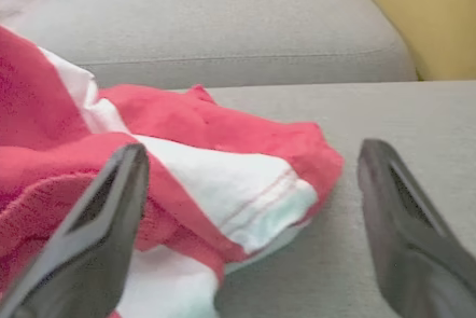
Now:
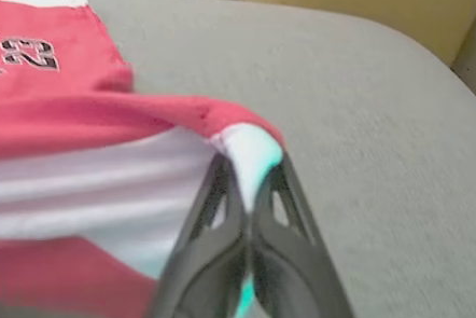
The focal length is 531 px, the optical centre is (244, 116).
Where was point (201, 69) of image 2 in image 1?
[470, 148]
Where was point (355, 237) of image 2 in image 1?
out of view
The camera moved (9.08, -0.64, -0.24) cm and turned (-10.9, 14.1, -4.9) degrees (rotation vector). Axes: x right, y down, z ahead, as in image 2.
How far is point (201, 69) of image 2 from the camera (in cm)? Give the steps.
In image 1: (470, 148)
Lens distortion: small
Without the rotation = (470, 148) rotated by (10.9, -14.1, 4.9) degrees = (329, 60)
Disparity in x = 329 − 201 = 128 px
Pixels from centre = 329 − 244 = 85 px
Depth = (focal length × move right − pixels from centre × move ahead) / disparity = (531 × 9.08 − 85 × (-0.24)) / 128 = (4821.48 − (-20.4)) / 128 = 4841.88 / 128 = 37.8 cm
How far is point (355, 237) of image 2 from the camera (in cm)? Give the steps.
In image 1: out of view, so can't triangulate
Depth ≈ 28.7 cm
